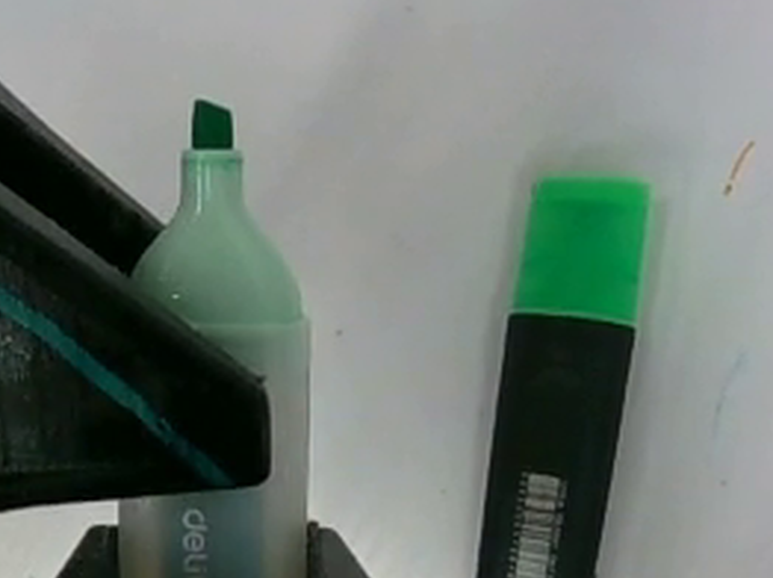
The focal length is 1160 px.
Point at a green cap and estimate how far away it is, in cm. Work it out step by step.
Pixel: (579, 269)
Edge pixels: (574, 313), (590, 178)
Size in pixels = √((590 - 574)² + (313 - 178)²) = 136 px
Actual size ≈ 3.1 cm
Depth = focal length · actual size / size in pixels = 1160 · 3.1 / 136 = 26.4 cm
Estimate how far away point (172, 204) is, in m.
0.31
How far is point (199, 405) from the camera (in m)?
0.12
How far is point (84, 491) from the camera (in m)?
0.13
